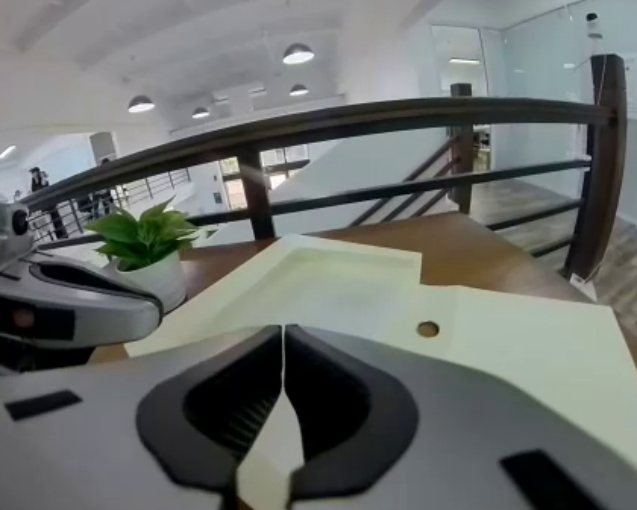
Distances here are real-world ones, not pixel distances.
| est. distance pixel <390, 69> to pixel <328, 211> | 8 feet. |
| est. distance pixel <313, 182> to pixel <402, 88> | 7 feet. |
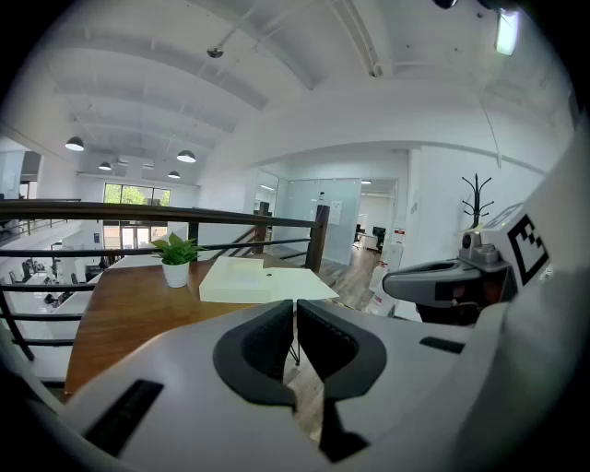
| est. distance pixel <407, 185> to pixel <327, 159> | 7 feet. |
| est. distance pixel <324, 201> to pixel <422, 236> | 10 feet. |
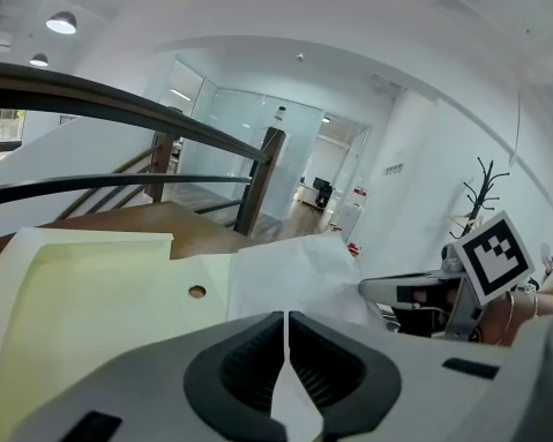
| est. distance pixel <156, 239> to pixel <249, 209> | 4 feet. |
| est. distance pixel <174, 154> to pixel <438, 164> | 15 feet. |
